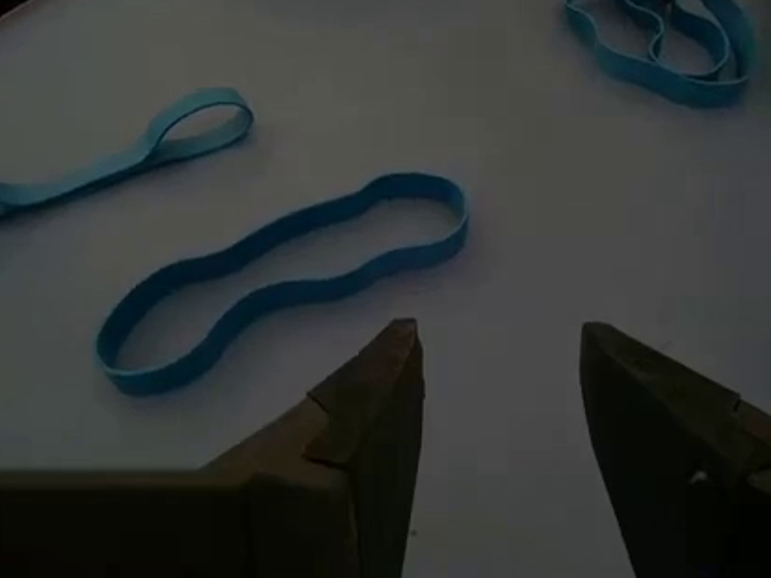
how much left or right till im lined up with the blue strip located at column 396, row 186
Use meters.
Left 0.036 meters
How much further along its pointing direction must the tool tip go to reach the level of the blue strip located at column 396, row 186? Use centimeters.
17.3 centimeters
